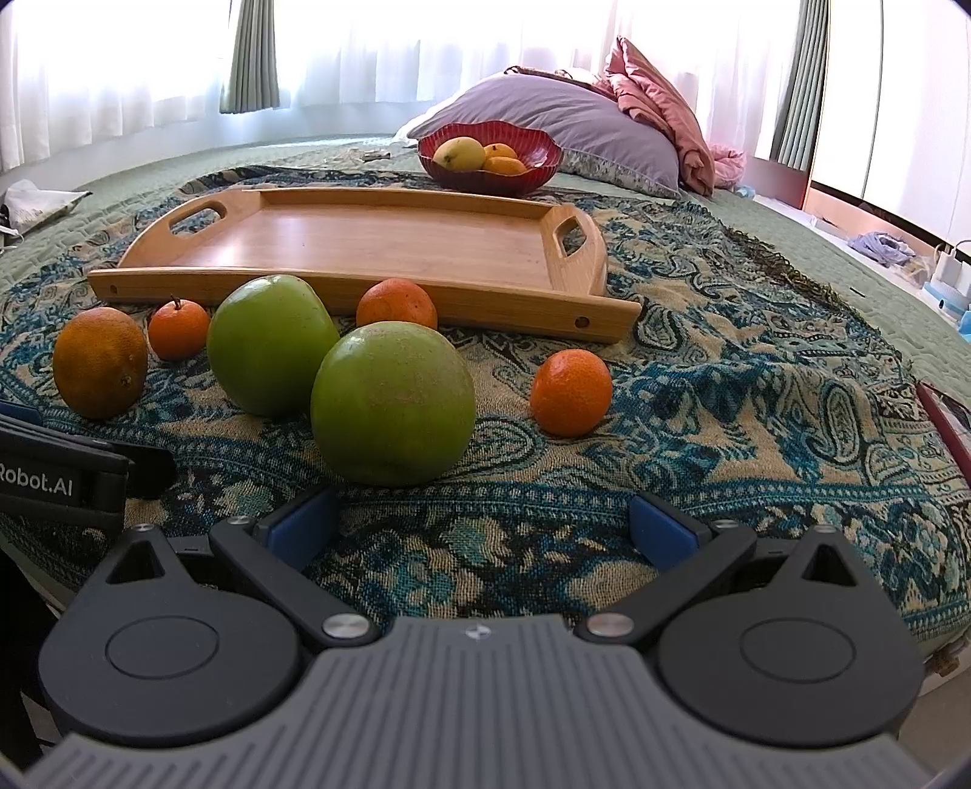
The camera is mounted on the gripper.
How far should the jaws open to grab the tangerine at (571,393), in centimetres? approx. 3.2 centimetres
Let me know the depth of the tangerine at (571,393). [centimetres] approx. 16.7 centimetres
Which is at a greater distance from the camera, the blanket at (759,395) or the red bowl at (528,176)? the red bowl
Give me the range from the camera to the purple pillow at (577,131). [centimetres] approx. 87.2 centimetres
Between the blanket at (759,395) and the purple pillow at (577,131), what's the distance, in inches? approx. 35.1 inches
